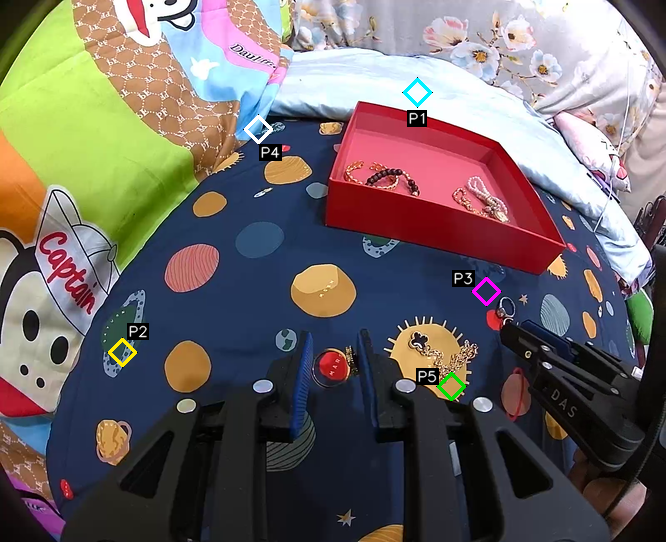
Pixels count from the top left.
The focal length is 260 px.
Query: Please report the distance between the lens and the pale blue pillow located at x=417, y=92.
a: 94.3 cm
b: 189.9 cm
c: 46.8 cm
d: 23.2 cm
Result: c
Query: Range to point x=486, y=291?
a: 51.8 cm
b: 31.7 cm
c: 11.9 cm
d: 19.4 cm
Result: d
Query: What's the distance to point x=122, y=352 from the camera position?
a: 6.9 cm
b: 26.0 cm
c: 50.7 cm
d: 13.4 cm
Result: d
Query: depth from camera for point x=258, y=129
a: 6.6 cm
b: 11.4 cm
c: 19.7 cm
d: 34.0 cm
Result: d
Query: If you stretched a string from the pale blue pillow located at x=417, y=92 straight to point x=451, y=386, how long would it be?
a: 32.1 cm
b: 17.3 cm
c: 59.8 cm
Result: c
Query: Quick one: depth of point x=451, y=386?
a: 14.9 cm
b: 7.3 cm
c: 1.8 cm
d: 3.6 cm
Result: a
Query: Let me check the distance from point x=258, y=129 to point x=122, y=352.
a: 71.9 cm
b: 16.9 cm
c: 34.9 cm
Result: c
